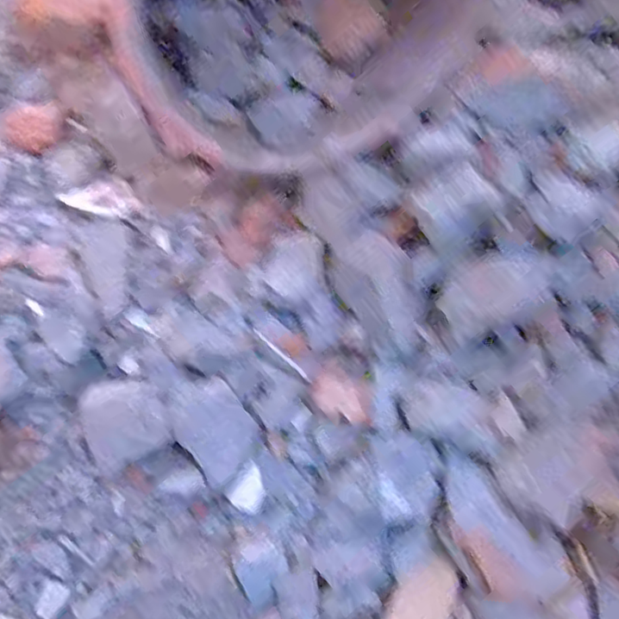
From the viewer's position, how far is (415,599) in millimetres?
454

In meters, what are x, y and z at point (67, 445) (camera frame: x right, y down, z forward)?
(-0.182, 0.102, 0.490)

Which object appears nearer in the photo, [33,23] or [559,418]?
[559,418]

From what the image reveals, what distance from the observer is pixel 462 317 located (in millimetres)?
445

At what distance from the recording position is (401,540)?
456 millimetres

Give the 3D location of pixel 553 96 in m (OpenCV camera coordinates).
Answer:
(0.173, -0.151, 0.463)

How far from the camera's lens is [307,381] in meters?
0.468

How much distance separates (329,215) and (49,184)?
24.1 centimetres

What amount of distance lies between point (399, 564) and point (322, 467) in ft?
0.279

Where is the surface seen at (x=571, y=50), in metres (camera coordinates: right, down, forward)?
(0.189, -0.187, 0.469)

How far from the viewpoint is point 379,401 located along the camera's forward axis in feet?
1.508

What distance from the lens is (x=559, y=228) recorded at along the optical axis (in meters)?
0.449

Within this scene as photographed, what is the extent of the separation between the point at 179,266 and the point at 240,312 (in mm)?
65

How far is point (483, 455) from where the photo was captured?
445 mm

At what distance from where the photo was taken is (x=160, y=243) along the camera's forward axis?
501 millimetres

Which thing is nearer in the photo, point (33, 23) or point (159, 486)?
point (159, 486)

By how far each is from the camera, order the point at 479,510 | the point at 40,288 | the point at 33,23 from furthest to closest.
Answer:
the point at 33,23
the point at 40,288
the point at 479,510

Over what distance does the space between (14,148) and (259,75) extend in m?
0.232

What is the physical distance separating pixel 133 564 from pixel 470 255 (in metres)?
0.332

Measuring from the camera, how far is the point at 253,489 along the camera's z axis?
478 mm

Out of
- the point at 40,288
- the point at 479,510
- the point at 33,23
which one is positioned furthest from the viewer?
the point at 33,23

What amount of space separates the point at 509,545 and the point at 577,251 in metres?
0.207
